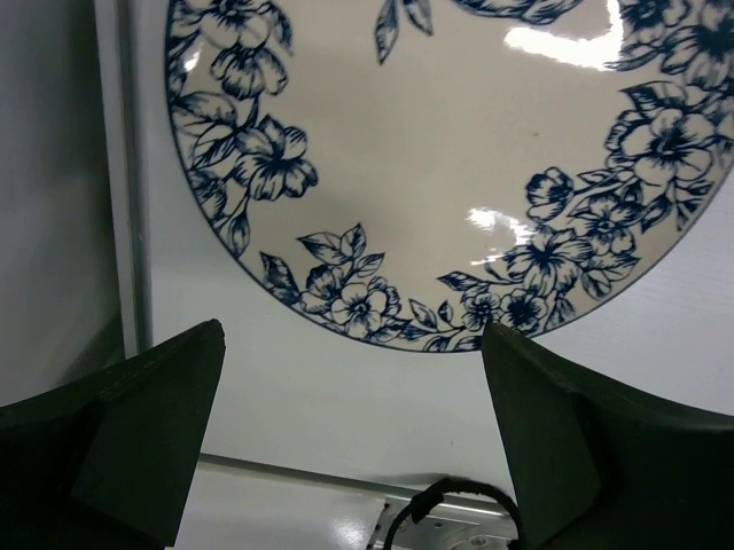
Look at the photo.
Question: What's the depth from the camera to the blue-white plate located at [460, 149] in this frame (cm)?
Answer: 18.9 centimeters.

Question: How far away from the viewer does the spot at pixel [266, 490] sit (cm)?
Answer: It's roughly 32.6 centimeters from the lens.

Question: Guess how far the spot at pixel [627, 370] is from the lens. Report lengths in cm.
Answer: Estimated at 26.0 centimeters.

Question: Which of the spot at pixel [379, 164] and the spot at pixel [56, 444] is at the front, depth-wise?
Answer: The spot at pixel [56, 444], I think.

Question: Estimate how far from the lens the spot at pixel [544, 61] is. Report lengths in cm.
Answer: Close to 17.0 centimeters.

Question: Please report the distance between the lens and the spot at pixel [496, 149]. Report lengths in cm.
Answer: 18.9 centimeters.

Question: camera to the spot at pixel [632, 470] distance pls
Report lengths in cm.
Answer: 6.5 centimeters.

